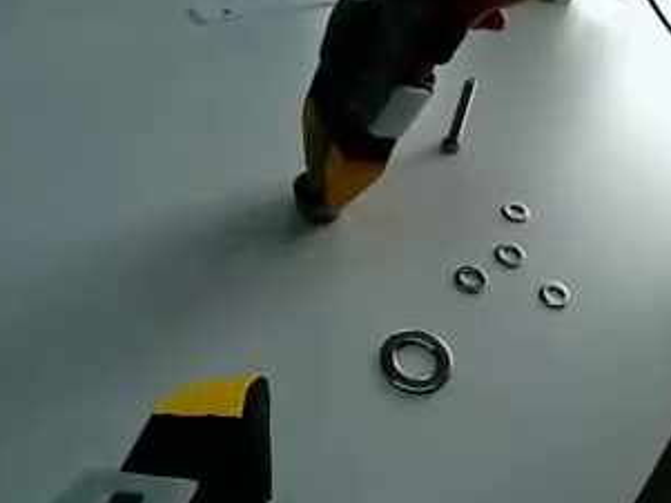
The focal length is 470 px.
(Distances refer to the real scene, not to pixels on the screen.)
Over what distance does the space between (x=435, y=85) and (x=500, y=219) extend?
7.51 inches

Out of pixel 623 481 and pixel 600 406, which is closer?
pixel 623 481

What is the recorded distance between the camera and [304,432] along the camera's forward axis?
0.200 m

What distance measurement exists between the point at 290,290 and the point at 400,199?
0.106m

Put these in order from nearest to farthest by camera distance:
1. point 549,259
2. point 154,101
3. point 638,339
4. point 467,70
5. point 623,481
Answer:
point 623,481
point 638,339
point 549,259
point 154,101
point 467,70

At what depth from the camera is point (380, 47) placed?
7.76 inches

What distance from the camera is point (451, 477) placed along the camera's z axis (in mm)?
187

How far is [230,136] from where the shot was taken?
34.2 cm

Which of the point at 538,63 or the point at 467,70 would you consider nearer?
the point at 467,70

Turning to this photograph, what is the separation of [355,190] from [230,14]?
383 mm

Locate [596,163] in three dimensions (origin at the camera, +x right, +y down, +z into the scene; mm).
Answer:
(232, -77, 370)

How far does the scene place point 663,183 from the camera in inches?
14.15

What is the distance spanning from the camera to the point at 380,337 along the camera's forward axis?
0.237 meters

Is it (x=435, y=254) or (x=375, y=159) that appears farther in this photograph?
(x=435, y=254)

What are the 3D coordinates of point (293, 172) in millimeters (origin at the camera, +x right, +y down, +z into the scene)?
(-30, -53, 322)

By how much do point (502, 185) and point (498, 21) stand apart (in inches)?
5.78

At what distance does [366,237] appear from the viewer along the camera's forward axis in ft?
0.936

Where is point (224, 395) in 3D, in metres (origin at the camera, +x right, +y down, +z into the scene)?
(-0.028, 0.034, 0.108)

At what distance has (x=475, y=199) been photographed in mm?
319

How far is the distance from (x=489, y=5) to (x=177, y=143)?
9.45 inches

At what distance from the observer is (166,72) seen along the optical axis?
0.403 meters

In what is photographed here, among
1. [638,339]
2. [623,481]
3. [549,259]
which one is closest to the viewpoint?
[623,481]

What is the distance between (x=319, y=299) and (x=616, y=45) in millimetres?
735
